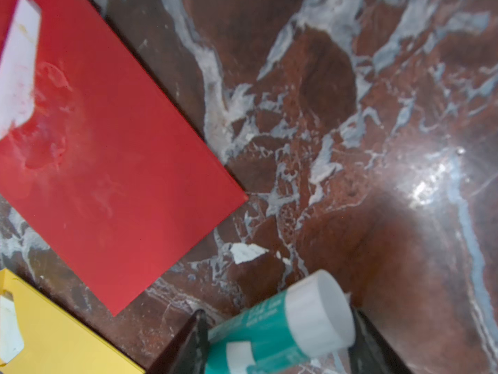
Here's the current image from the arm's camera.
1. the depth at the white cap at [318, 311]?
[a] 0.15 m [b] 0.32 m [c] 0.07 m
[c] 0.07 m
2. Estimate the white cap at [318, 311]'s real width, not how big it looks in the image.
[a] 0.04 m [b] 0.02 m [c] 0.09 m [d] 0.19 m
[b] 0.02 m
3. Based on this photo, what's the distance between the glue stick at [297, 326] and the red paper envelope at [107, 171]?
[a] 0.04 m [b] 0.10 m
[b] 0.10 m
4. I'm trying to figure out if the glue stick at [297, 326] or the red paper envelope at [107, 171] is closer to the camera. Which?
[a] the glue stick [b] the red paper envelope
[a] the glue stick
